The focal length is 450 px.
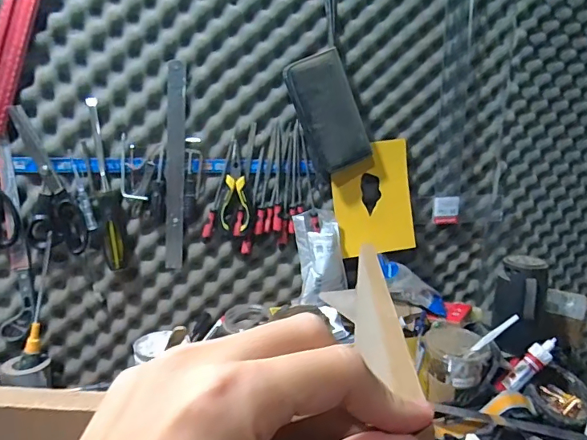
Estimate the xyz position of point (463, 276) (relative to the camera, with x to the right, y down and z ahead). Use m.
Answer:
(0.346, 0.115, 0.901)

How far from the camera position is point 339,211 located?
0.787 m

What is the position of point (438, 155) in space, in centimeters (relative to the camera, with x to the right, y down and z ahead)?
(26.5, -11.8, 81.4)

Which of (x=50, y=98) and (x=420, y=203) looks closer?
(x=50, y=98)

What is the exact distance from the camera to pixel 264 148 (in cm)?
75.0

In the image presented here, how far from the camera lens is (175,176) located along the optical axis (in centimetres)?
72.4

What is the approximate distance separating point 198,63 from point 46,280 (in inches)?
15.98

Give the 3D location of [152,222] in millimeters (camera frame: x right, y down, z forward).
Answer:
(-226, 4, 731)

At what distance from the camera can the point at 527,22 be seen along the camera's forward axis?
812 millimetres

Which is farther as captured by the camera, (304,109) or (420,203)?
(420,203)

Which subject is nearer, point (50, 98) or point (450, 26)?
point (50, 98)

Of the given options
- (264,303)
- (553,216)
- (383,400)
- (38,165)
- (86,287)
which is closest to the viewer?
(383,400)

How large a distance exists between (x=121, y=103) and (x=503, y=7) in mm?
675

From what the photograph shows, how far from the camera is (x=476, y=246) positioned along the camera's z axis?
897 millimetres

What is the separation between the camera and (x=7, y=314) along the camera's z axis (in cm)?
71.4

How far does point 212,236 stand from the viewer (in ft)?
2.495

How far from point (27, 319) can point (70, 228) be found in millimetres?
158

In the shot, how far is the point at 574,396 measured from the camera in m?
0.673

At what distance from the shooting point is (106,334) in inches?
29.93

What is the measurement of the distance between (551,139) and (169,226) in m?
0.751

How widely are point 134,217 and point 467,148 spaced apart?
1.971 ft

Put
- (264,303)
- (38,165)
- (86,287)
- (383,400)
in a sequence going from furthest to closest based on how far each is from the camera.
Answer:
(264,303)
(86,287)
(38,165)
(383,400)

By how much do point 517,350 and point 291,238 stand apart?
1.352 feet
